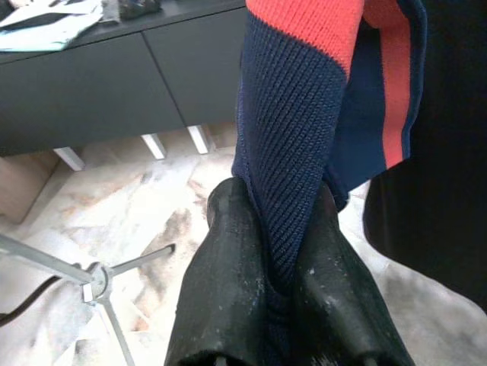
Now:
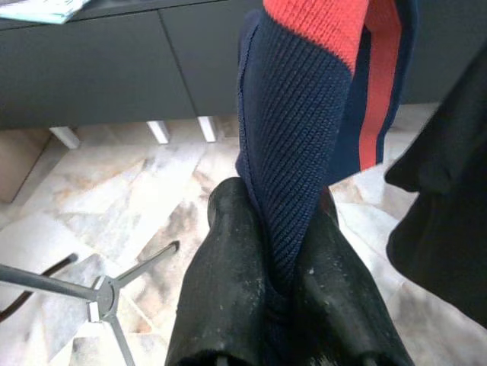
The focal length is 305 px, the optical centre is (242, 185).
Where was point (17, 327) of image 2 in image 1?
[24, 336]
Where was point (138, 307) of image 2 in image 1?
[137, 307]
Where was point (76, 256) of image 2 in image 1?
[79, 265]
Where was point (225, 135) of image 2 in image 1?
[217, 146]
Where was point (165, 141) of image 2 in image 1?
[162, 156]
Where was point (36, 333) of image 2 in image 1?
[42, 340]
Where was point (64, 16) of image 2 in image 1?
[63, 43]
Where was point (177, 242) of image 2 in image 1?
[173, 245]
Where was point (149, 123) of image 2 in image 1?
[146, 142]
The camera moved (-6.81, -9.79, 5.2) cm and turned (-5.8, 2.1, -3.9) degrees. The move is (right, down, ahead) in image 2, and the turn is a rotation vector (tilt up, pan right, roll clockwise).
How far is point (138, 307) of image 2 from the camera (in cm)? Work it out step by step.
In image 1: (137, 307)
Lens distortion: small
With the camera's turn undone = (137, 307) rotated by (5.8, -2.1, 3.9) degrees = (121, 266)
Shift in y = 266 − 307 = -41 px
Pixels from centre = 266 − 185 = 81 px
Depth = (focal length × move down − pixels from centre × move ahead) / shift = (305 × (-9.79) − 81 × 5.2) / (-41) = (-2985.95 − 421.2) / (-41) = -3407.15 / (-41) = 83.1 cm
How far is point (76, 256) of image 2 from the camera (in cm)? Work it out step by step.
In image 1: (79, 265)
Lens distortion: small
With the camera's turn undone = (79, 265) rotated by (5.8, -2.1, 3.9) degrees = (64, 223)
Shift in y = 223 − 256 = -33 px
Pixels from centre = 223 − 185 = 38 px
Depth = (focal length × move down − pixels from centre × move ahead) / shift = (305 × (-9.79) − 38 × 5.2) / (-33) = (-2985.95 − 197.6) / (-33) = -3183.55 / (-33) = 96.5 cm
